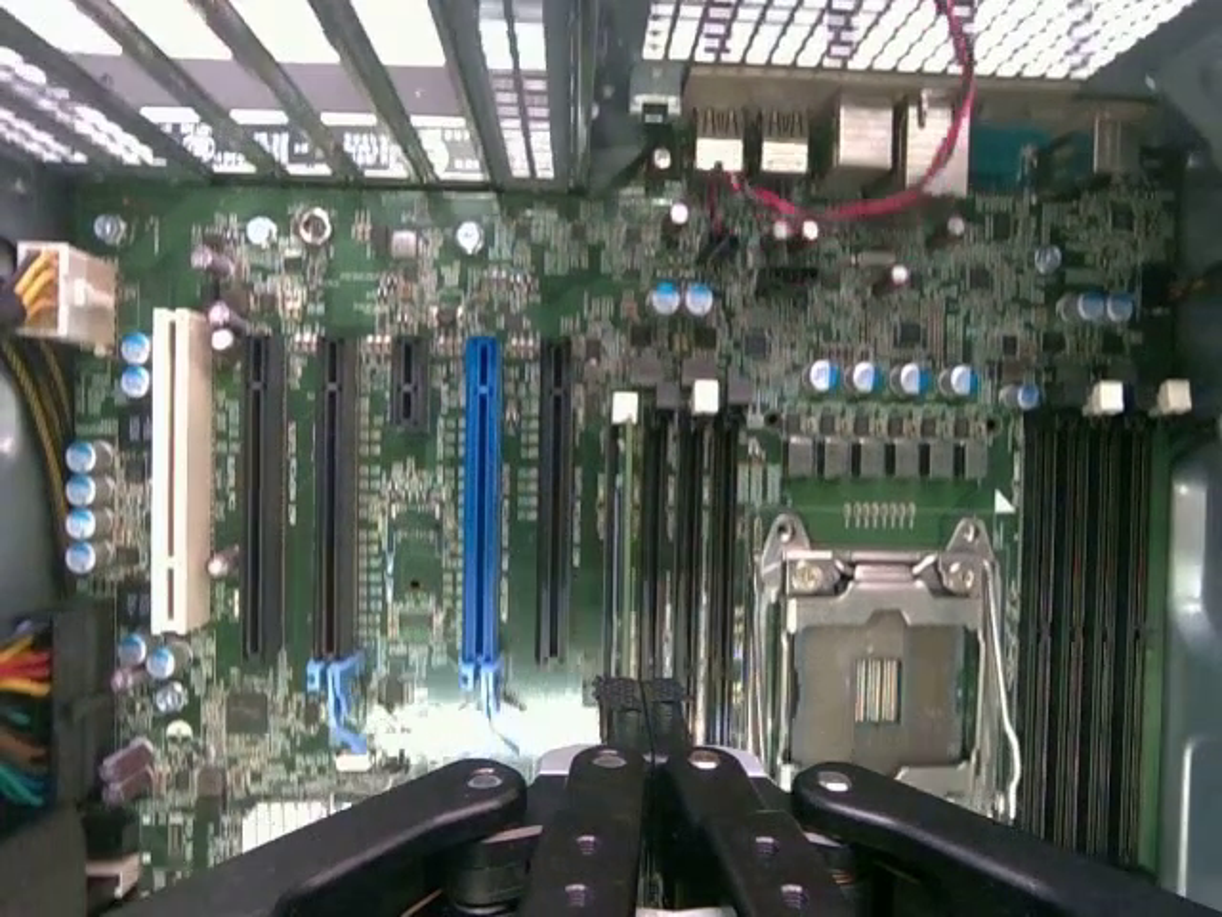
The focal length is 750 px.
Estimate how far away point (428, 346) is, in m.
0.212
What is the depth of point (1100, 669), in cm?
22.2
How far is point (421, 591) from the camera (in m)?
0.216
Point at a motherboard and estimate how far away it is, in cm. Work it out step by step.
Position in the image: (461, 459)
Opposite edges: (100, 536), (1022, 530)
Size in the image = sqrt((1022 - 100)^2 + (536 - 530)^2) = 922 px
Physical size ≈ 26.7 cm
Distance = focal length * physical size / size in the image = 750 * 26.7 / 922 = 21.7 cm
